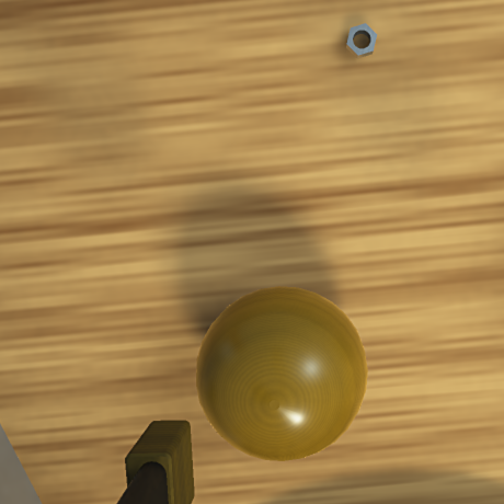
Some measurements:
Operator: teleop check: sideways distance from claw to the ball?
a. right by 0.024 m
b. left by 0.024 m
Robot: b
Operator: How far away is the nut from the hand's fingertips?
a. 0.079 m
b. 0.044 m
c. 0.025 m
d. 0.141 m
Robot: d
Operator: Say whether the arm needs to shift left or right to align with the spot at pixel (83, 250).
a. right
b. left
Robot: b
